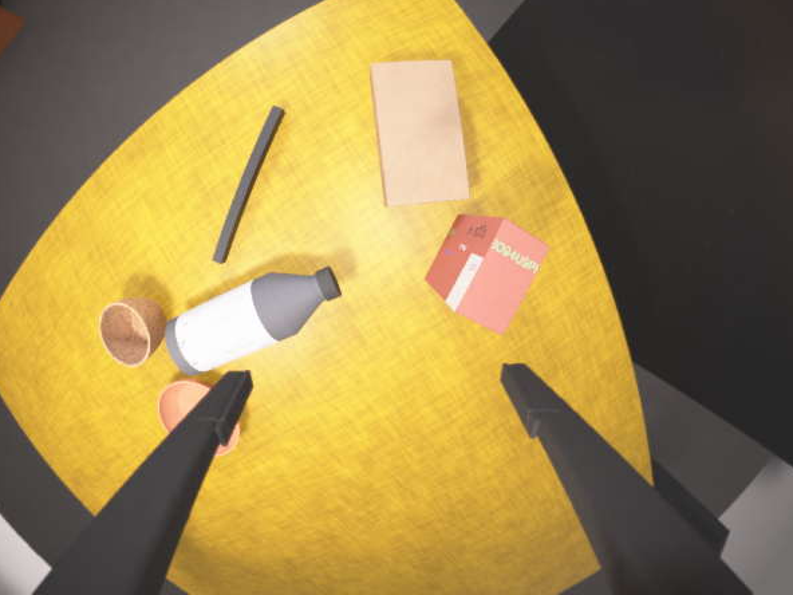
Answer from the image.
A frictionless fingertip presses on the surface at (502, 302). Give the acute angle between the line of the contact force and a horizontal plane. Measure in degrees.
90
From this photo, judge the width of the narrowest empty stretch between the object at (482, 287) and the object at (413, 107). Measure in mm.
14
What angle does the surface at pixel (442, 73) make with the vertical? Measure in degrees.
90
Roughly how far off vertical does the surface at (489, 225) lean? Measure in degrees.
0
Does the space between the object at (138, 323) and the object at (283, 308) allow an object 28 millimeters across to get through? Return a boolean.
false
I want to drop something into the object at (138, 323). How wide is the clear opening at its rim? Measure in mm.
65
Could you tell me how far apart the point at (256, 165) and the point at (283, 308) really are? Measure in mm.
138
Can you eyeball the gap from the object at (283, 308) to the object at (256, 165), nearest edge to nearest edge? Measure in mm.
29
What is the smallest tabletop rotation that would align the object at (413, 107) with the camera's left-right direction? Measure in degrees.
84
